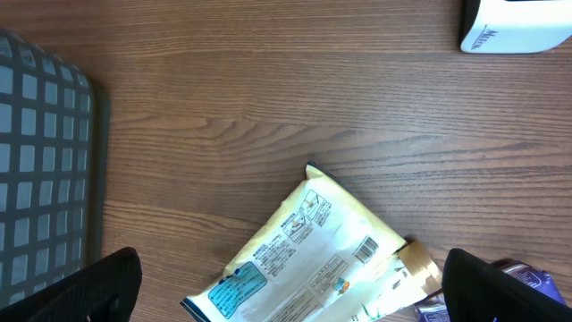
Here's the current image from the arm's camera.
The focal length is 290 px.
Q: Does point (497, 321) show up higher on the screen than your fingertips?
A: No.
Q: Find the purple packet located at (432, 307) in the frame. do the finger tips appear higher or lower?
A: The finger tips are higher in the frame.
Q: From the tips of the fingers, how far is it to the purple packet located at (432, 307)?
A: It's 28.8 cm.
